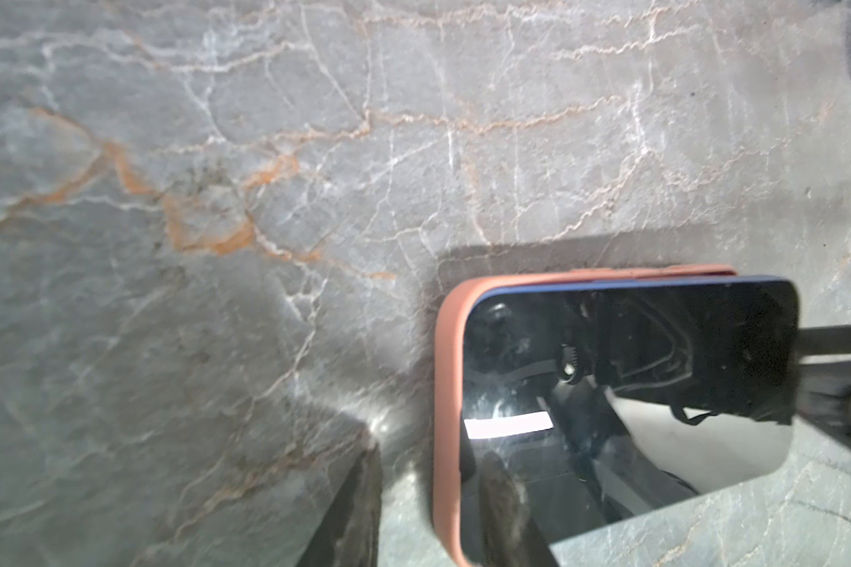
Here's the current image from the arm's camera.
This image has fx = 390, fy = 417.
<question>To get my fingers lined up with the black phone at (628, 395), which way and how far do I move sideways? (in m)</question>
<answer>right by 0.066 m</answer>
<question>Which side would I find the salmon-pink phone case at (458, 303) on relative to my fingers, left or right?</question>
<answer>right</answer>
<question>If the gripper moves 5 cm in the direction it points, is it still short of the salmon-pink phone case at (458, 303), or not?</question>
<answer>nope</answer>
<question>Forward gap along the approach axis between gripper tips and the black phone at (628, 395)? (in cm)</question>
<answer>2.8 cm</answer>
